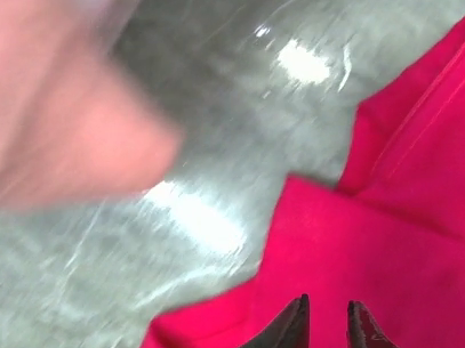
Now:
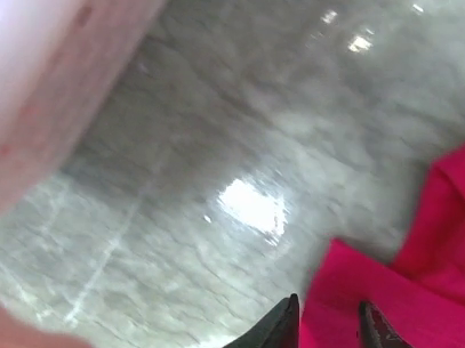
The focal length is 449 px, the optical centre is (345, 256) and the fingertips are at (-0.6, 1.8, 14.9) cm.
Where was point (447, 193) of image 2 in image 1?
[371, 129]
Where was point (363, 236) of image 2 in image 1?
[312, 168]
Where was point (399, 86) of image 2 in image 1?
[327, 50]
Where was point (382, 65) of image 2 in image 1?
[313, 35]
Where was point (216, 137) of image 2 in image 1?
[190, 98]
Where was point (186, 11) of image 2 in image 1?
[161, 1]
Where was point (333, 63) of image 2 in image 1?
[276, 35]
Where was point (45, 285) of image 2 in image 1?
[47, 235]
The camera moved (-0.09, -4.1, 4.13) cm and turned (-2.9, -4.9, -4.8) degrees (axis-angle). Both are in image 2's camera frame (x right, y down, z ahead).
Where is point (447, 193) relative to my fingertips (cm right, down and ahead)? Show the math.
Match in image 1: (371, 129)
Lens distortion: small
Without the rotation = (371, 129) rotated by (2.9, 4.9, 4.8) degrees = (422, 107)
Shift in y = 107 − 193 = -86 px
Pixels from centre = 107 − 256 = -149 px
Depth = (focal length × move down − pixels from centre × move ahead) ÷ shift = (449 × (-4.1) − (-149) × 4.13) ÷ (-86) = (-1840.9 − (-615.37)) ÷ (-86) = -1225.53 ÷ (-86) = 14.3 cm
Right of the camera = (x − centre x) × depth ÷ focal length = (447 − 345) × 14.3 ÷ 449 = 3.2 cm
Down from the camera = (y − centre y) × depth ÷ focal length = (193 − 256) × 14.3 ÷ 449 = -2.0 cm
From the fingertips = (right, down, depth) − fingertips = (3.2, -2.0, 14.3) − (-0.6, 1.8, 14.9) = (3.8, -3.8, -0.6) cm
Is that point where the fingertips would close? no
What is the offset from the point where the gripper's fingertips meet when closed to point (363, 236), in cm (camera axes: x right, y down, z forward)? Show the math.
Match in image 1: (312, 168)
Lens distortion: small
Without the rotation = (312, 168) rotated by (2.9, 4.9, 4.8) degrees = (359, 143)
Shift in y = 143 − 236 = -93 px
Pixels from centre = 143 − 256 = -113 px
Depth = (focal length × move down − pixels from centre × move ahead) ÷ shift = (449 × (-4.1) − (-113) × 4.13) ÷ (-93) = (-1840.9 − (-466.69)) ÷ (-93) = -1374.21 ÷ (-93) = 14.8 cm
Right of the camera = (x − centre x) × depth ÷ focal length = (363 − 345) × 14.8 ÷ 449 = 0.6 cm
Down from the camera = (y − centre y) × depth ÷ focal length = (236 − 256) × 14.8 ÷ 449 = -0.7 cm
From the fingertips = (right, down, depth) − fingertips = (0.6, -0.7, 14.8) − (-0.6, 1.8, 14.9) = (1.2, -2.5, -0.1) cm
Is that point where the fingertips would close? no
